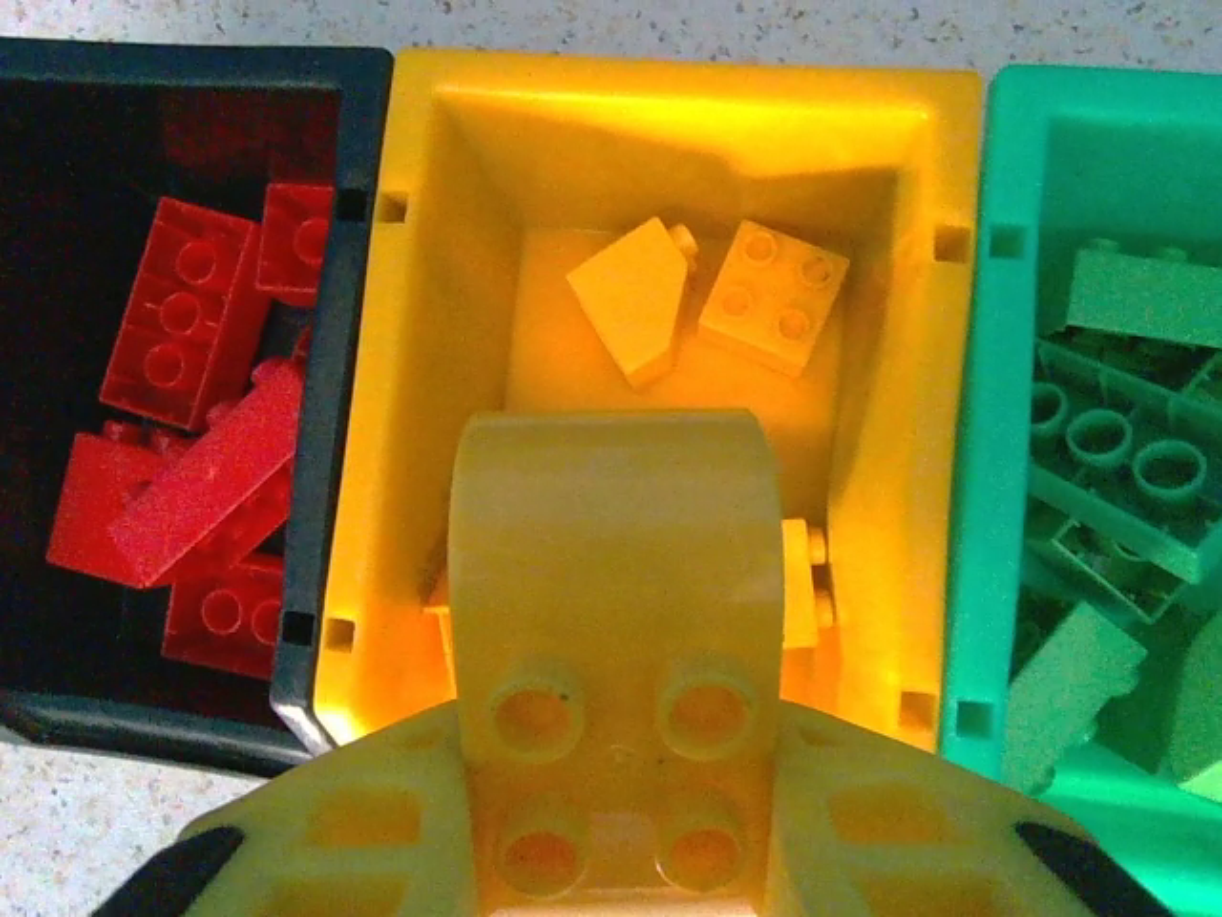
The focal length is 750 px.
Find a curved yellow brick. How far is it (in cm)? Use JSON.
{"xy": [611, 574], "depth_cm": 7.2}
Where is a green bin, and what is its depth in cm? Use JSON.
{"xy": [974, 383], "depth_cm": 13.9}
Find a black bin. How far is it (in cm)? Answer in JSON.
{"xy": [191, 60], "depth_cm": 16.4}
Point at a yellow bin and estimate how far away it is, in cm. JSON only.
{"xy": [430, 383], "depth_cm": 16.8}
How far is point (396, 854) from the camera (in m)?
0.06
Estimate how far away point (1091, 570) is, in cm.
18.4
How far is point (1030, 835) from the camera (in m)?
0.06
